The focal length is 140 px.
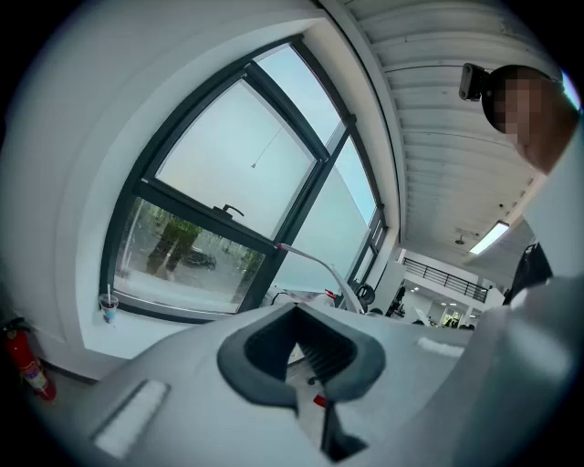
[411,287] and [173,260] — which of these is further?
[411,287]

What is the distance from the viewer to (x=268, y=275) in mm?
950

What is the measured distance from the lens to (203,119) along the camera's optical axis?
20.05 inches

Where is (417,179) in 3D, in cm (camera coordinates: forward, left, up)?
(165.5, -194.2, 86.0)

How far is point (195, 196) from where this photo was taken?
0.612m

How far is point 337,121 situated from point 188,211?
1530 mm

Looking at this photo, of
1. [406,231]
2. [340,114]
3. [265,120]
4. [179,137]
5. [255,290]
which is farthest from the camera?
[406,231]

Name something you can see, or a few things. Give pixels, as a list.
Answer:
- window glass (233,156)

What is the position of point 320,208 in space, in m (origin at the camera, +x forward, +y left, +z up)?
(1.286, -0.253, 0.241)

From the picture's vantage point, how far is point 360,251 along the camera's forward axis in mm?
2294

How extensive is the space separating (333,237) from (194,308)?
58.83 inches

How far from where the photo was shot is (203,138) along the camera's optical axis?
546mm

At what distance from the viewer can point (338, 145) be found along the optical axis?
1.055 m

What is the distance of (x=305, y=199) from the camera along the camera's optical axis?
1.021 m

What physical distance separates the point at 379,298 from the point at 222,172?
11.434 ft

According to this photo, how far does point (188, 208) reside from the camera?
556 millimetres

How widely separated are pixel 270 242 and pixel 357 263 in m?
1.903

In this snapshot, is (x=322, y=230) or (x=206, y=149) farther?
(x=322, y=230)
